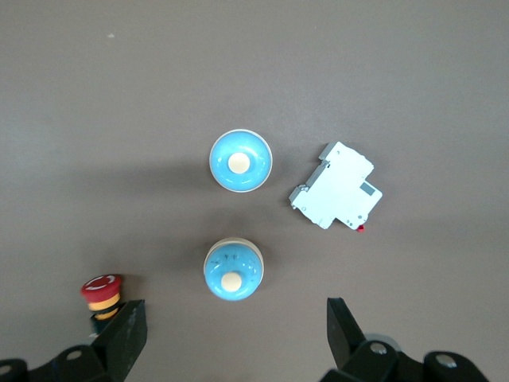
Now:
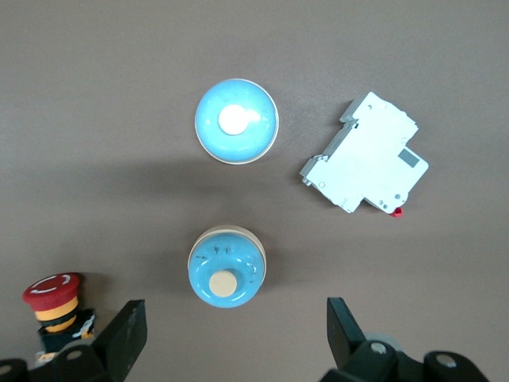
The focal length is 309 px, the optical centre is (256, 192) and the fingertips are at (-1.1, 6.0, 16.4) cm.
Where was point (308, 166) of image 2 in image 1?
[295, 193]
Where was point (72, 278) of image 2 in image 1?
[116, 279]
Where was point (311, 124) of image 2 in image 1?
[297, 160]
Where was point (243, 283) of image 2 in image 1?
[246, 282]
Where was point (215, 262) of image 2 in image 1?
[225, 265]
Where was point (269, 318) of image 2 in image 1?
[266, 309]
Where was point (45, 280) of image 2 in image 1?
[96, 279]
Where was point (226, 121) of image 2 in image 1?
[233, 164]
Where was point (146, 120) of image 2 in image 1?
[173, 158]
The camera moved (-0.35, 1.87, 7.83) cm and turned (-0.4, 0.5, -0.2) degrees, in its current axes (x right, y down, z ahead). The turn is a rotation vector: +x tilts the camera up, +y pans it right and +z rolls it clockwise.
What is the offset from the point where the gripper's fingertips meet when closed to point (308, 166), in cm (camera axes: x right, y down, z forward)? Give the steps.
Match in image 1: (295, 193)
Lens distortion: small
With the camera's turn undone = (295, 193) rotated by (0.4, -0.5, 0.2) degrees = (292, 191)
Parallax in y = 191 - 166 = 25 px
Pixels from centre = 191 - 192 = -1 px
Depth = (focal length * move down - pixels from centre * move ahead) / parallax = (309 * 1.87 - (-1) * 7.83) / 25 = (577.83 - (-7.83)) / 25 = 585.66 / 25 = 23.4 cm
Right of the camera = (x - centre x) * depth / focal length = (308 - 256) * 23.4 / 309 = 3.9 cm
Down from the camera = (y - centre y) * depth / focal length = (166 - 192) * 23.4 / 309 = -2.0 cm
Offset = (right, down, depth) - fingertips = (3.9, -2.0, 23.4) - (-1.1, 6.0, 16.4) = (5.0, -8.0, 7.0) cm
Between the fingers? no
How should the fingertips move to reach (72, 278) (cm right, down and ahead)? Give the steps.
Match in image 1: (116, 279)
Lens distortion: small
With the camera's turn undone = (116, 279) rotated by (0.4, -0.5, 0.2) degrees = (113, 277)
Parallax in x = 113 - 72 = 41 px
Pixels from centre = 113 - 256 = -143 px
Depth = (focal length * move right - pixels from centre * move ahead) / parallax = (309 * (-0.35) - (-143) * 7.83) / 41 = (-108.15 - (-1119.69)) / 41 = 1011.54 / 41 = 24.7 cm
Right of the camera ≈ -14.9 cm
Down from the camera ≈ 7.0 cm
Offset = (right, down, depth) - fingertips = (-14.9, 7.0, 24.7) - (-1.1, 6.0, 16.4) = (-13.8, 1.0, 8.3) cm
Between the fingers? no
